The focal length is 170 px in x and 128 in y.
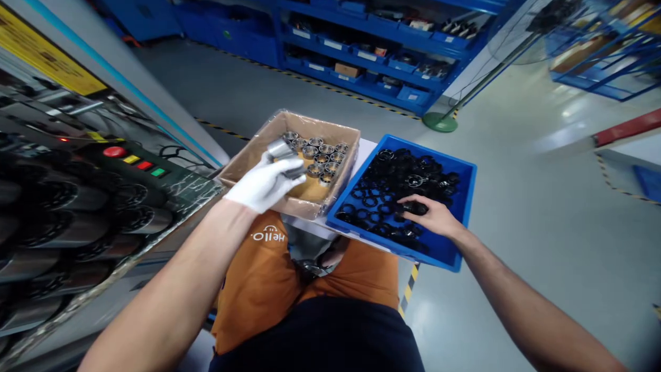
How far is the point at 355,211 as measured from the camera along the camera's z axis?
51.5 cm

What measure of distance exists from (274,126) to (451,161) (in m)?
0.557

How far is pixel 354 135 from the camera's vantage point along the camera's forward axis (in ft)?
1.660

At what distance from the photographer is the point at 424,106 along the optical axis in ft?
6.158

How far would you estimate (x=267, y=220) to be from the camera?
443mm

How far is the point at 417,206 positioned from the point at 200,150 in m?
0.588

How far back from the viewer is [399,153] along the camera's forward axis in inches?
20.60

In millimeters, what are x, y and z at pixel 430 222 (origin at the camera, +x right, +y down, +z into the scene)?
(216, 104, 355)

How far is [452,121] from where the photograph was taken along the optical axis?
201.4 centimetres

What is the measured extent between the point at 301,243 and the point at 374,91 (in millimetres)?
2202

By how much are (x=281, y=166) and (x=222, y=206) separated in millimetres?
107

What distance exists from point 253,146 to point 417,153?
1.580 feet

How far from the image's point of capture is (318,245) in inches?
44.24

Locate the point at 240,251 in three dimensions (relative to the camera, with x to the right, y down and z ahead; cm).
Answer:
(-21.6, 20.5, 39.2)

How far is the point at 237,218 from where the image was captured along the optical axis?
9.15 inches

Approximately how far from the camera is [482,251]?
30.3cm

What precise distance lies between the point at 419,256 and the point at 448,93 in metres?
2.441

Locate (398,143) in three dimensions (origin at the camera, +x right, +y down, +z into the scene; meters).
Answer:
(0.212, -0.177, 0.523)
